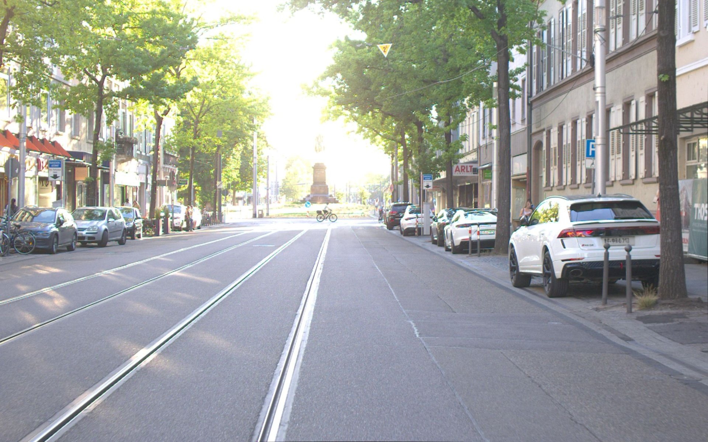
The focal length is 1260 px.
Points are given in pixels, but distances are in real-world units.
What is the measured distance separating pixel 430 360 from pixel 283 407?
306 centimetres

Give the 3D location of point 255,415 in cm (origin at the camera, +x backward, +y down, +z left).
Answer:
(-905, 142, 69)

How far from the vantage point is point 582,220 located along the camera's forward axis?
68.5 ft

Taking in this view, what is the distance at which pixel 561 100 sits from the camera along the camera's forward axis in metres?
53.1

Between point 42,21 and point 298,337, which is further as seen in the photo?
point 42,21

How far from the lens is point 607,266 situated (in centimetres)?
2038

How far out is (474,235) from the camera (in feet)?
127

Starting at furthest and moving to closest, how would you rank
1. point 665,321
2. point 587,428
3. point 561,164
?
point 561,164
point 665,321
point 587,428

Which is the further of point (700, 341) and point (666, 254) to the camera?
point (666, 254)

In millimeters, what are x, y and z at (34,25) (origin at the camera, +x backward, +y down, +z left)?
(-35468, -5345, 8914)

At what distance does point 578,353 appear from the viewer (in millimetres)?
13313

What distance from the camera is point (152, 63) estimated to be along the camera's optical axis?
5097cm

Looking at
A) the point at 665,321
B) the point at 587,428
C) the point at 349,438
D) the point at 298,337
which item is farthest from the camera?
the point at 665,321

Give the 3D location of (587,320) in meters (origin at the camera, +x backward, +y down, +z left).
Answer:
(-17.13, 1.40, -3.19)

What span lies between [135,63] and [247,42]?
78.4 ft

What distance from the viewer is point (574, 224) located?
2074 cm

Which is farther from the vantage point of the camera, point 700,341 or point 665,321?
point 665,321

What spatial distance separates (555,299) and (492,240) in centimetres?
1772

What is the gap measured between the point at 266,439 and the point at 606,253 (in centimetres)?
1300

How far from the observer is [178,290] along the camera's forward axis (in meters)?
21.2

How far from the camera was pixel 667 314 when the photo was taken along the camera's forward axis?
1717 cm

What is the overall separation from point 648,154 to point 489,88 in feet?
52.3

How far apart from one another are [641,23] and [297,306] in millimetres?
24132
